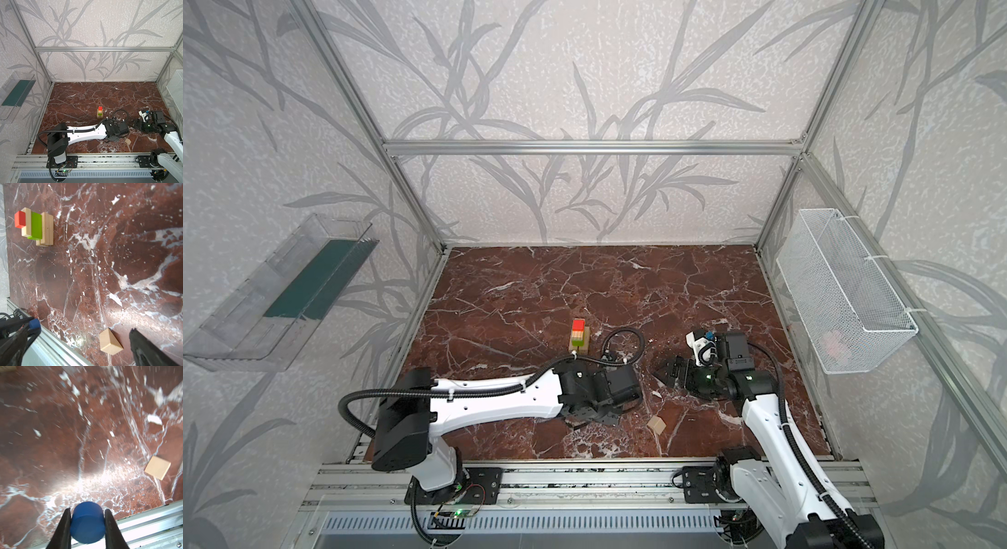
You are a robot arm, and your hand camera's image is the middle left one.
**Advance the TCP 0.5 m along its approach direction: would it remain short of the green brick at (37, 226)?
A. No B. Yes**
A.

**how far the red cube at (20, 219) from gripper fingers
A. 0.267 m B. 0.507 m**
A.

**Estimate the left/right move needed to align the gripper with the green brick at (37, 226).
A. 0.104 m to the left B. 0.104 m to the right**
A.

